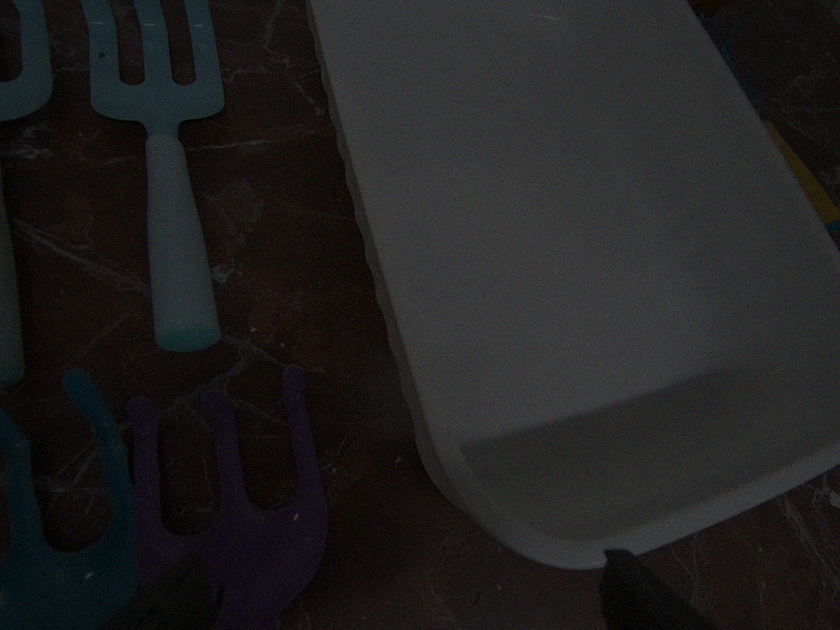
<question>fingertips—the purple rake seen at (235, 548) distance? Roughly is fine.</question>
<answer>Something like 0.10 meters.</answer>
